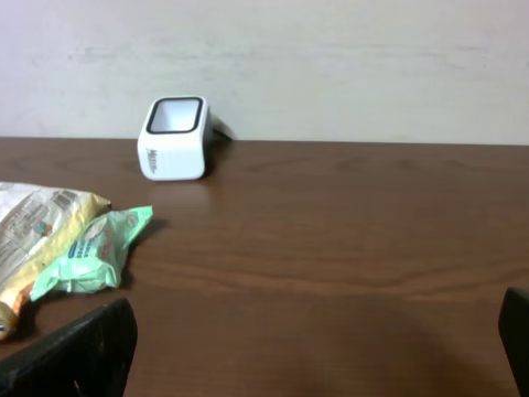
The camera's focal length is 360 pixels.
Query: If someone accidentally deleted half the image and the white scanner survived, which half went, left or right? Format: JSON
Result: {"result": "right"}
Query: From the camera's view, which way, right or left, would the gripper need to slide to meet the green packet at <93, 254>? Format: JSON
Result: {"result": "left"}
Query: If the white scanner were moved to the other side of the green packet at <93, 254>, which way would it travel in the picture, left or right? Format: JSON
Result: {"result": "left"}
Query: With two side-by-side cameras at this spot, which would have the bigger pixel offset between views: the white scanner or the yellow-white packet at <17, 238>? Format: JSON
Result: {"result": "the yellow-white packet"}
